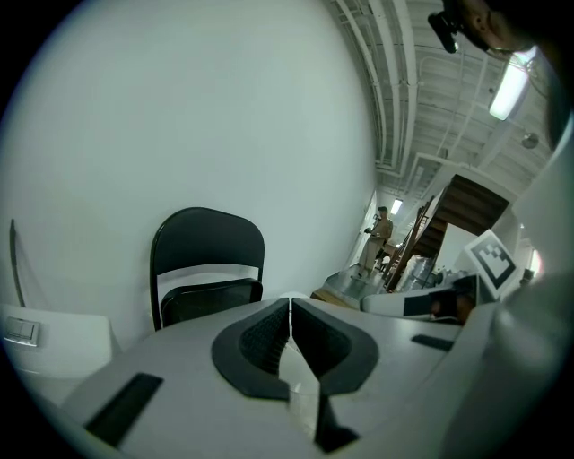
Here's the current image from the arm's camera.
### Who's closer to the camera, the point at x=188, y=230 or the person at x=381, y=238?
the point at x=188, y=230

